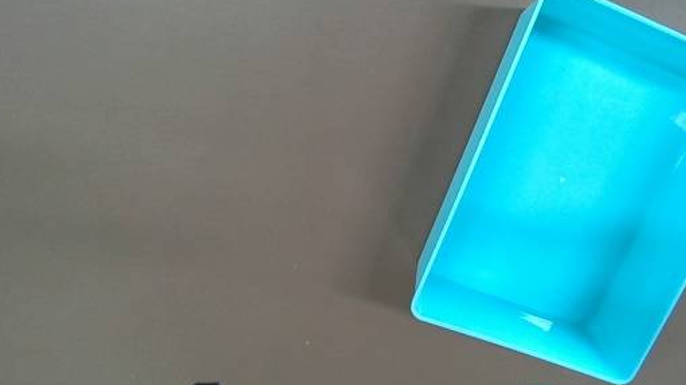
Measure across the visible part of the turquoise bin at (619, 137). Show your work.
True span ≈ 31.5 cm
Opposite edges: (522, 351), (668, 29)
Span in the image = √((668 − 522)² + (351 − 29)²) = 354 px
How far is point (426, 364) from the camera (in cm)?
61.9
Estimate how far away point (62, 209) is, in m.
0.55
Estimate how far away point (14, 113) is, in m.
0.52
